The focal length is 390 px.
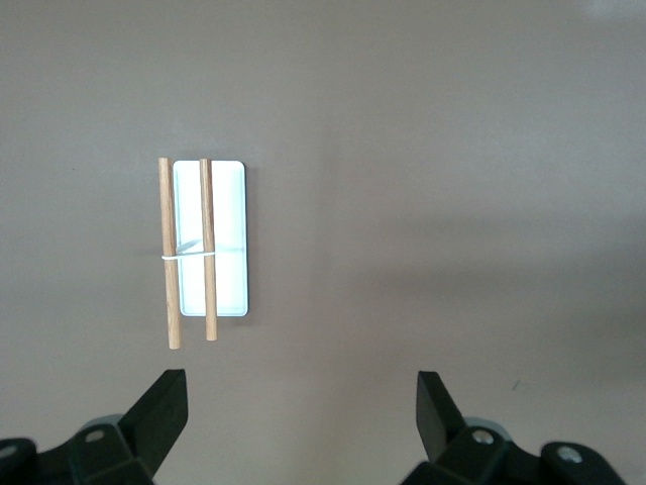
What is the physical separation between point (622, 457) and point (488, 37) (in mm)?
736

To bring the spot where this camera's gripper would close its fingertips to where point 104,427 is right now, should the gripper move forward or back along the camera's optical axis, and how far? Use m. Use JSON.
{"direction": "back", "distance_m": 0.053}

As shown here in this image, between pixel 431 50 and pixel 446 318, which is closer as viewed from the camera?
pixel 431 50

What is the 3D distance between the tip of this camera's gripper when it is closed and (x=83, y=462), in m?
0.09

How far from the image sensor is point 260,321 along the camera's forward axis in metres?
0.63

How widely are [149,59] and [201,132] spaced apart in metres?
0.13

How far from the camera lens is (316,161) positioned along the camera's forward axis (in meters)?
0.59

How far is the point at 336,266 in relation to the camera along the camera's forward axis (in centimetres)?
61.9

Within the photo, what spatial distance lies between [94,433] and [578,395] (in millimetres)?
768

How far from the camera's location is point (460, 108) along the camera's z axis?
1.920 feet

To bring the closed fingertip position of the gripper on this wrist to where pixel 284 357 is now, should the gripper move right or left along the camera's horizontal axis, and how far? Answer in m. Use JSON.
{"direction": "left", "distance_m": 0.058}

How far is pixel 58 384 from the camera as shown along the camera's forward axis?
641 mm

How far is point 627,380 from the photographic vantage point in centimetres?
65.6

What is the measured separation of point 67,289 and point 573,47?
0.86 meters

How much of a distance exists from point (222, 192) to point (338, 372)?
344 mm

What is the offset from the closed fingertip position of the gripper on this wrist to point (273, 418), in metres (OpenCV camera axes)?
(-0.079, 0.227, 0.492)

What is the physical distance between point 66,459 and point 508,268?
2.083 feet

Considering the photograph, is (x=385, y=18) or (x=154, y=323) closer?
(x=385, y=18)

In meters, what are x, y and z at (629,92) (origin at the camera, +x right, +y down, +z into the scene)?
(0.458, -0.233, 0.586)

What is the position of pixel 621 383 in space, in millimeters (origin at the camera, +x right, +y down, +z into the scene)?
(500, 231, 657)

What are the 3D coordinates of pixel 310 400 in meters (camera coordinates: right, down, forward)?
(-0.026, 0.257, 0.652)

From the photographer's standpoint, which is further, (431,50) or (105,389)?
(105,389)

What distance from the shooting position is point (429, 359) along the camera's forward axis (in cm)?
64.5

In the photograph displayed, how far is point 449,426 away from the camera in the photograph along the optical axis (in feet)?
0.37

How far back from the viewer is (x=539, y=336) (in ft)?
2.11
